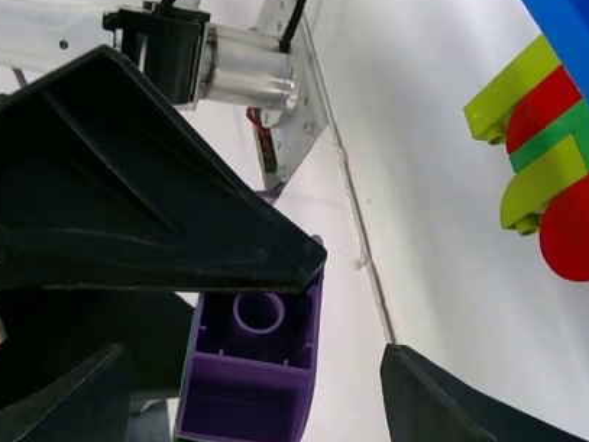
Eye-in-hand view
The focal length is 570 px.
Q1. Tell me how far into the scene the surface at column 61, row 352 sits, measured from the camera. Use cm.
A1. 18.5 cm

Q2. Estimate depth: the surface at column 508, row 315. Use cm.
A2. 29.4 cm

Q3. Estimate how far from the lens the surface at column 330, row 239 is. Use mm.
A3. 453 mm

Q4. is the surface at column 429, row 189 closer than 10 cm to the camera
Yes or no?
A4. no

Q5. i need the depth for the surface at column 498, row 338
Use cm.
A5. 29.8 cm

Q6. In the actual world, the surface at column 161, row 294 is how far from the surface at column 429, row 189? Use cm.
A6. 20.7 cm

